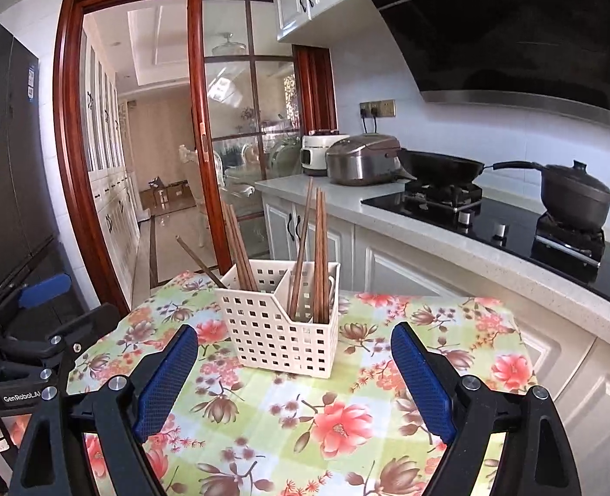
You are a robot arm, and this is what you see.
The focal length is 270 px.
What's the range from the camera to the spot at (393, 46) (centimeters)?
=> 100.7 cm
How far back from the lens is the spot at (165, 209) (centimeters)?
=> 469.4 cm
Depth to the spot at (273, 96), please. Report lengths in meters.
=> 1.469 m
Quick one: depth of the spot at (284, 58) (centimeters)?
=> 139.7 cm
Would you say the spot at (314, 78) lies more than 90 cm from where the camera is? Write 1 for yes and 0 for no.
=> 1
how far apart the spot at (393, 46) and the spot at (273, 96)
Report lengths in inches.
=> 31.0 in
